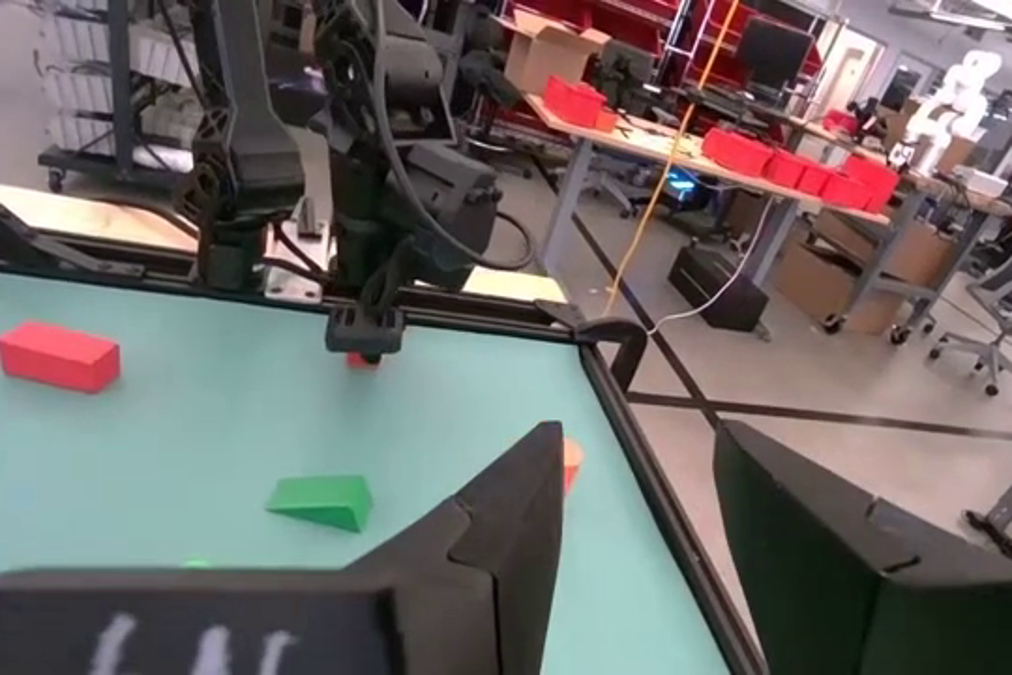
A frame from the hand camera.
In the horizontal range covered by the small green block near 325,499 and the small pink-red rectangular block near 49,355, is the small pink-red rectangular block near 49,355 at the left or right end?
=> left
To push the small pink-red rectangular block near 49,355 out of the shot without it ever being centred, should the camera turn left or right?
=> right
